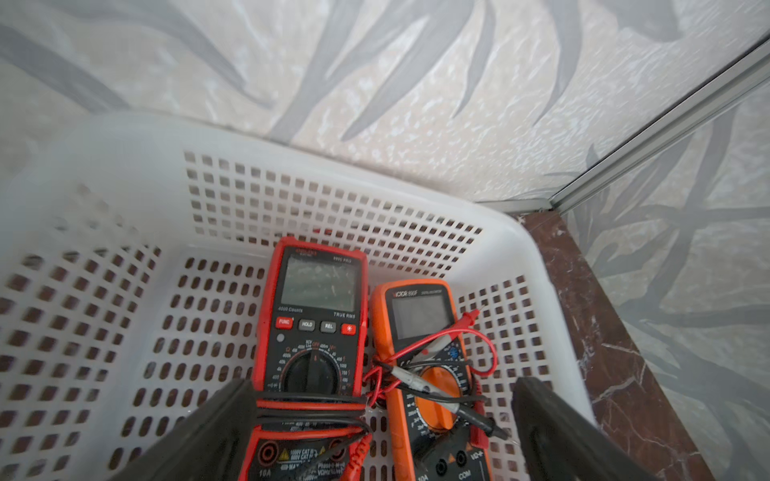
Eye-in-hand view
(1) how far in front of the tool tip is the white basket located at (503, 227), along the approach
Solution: 170 mm
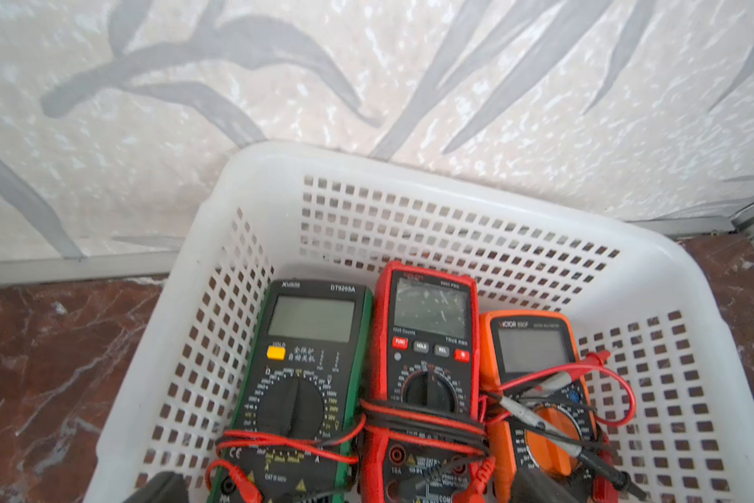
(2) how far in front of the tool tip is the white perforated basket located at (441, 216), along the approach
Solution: 197 mm
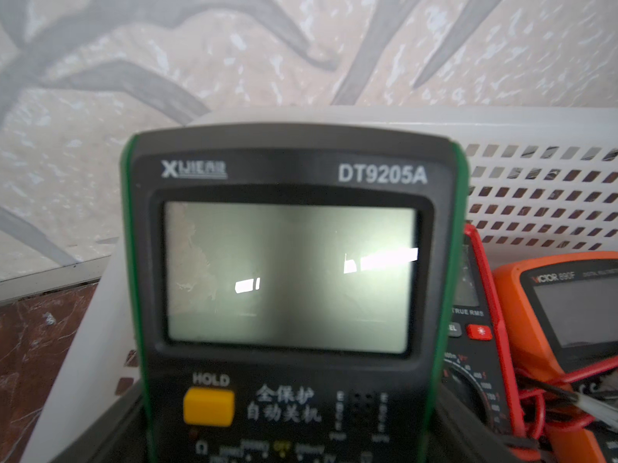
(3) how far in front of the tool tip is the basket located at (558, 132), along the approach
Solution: 85 mm
